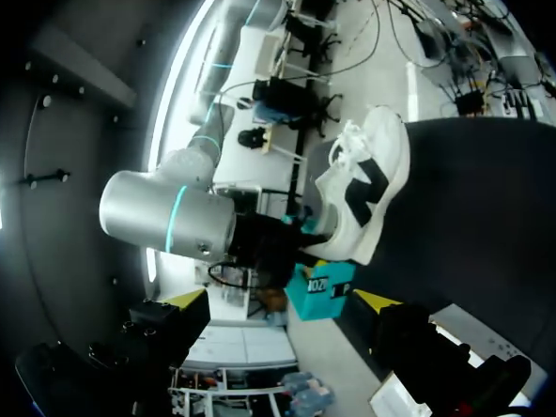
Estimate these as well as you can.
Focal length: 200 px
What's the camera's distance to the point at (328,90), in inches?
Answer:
101.0 in.
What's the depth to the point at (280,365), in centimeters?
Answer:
236.1 cm.
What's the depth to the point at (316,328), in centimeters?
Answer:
217.1 cm.
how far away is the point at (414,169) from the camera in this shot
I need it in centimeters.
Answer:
40.3 cm.
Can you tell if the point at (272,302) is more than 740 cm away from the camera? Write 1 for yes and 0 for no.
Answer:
0
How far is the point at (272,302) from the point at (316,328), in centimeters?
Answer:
120.7 cm.
